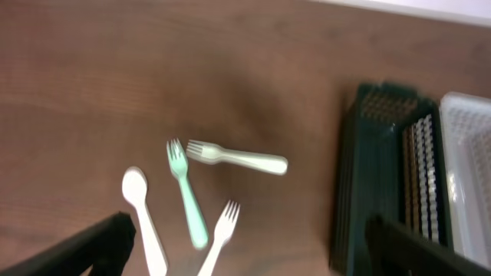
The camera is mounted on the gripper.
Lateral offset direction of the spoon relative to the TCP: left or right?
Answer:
left
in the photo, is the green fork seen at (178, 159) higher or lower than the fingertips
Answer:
higher
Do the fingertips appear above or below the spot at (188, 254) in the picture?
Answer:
above
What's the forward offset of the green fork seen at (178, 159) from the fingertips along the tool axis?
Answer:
around 10.3 inches
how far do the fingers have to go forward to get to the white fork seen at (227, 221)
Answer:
around 8.0 inches
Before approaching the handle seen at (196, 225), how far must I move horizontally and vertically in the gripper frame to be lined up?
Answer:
2.8 inches to the left, 7.7 inches down
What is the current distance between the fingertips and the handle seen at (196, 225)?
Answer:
around 11.2 inches
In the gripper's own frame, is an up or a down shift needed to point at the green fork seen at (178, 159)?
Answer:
down
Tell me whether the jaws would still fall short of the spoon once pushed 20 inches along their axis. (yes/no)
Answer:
no
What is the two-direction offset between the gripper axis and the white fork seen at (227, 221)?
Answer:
1.1 inches to the left, 7.7 inches down
